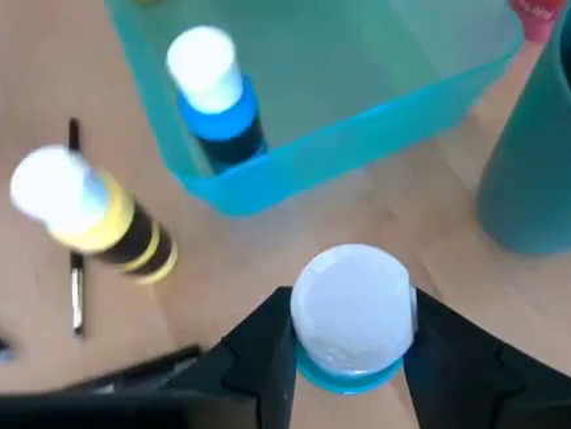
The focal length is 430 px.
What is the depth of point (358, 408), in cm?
21.6
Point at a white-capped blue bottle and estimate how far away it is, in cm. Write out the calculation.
Pixel: (216, 98)
Edge pixels: (181, 111), (249, 80)
Span in the image = √((249 − 181)² + (111 − 80)²) = 75 px
Real span ≈ 3.2 cm
Depth = focal length × real span ÷ span in the image = 430 × 3.2 ÷ 75 = 18.3 cm
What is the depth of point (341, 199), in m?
0.253
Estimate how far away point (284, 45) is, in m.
0.291
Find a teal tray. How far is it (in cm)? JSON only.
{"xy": [371, 70], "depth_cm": 28.2}
